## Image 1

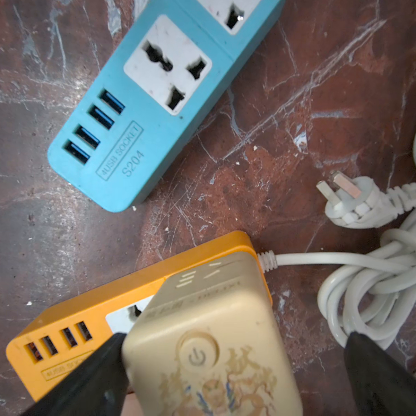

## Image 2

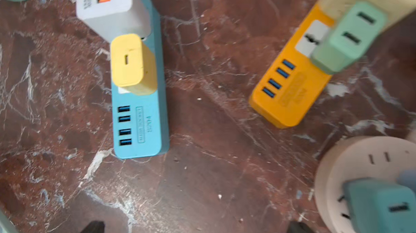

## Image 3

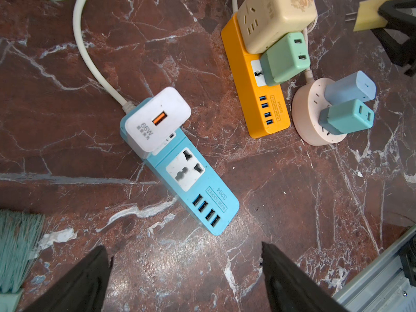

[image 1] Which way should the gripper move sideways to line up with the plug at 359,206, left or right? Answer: Right.
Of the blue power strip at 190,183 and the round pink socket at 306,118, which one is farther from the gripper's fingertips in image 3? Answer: The round pink socket.
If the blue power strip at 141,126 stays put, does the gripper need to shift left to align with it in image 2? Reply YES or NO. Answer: YES.
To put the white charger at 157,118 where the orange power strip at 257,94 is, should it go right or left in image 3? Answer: Right.
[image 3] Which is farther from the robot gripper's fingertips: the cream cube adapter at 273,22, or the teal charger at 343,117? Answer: The teal charger.
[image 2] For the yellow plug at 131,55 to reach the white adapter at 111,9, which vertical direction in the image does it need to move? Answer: Up.
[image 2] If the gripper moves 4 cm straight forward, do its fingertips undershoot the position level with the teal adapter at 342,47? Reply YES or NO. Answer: YES.
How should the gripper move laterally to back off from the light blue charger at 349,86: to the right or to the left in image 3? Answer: Left.
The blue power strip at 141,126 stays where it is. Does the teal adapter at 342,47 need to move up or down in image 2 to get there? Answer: Down.
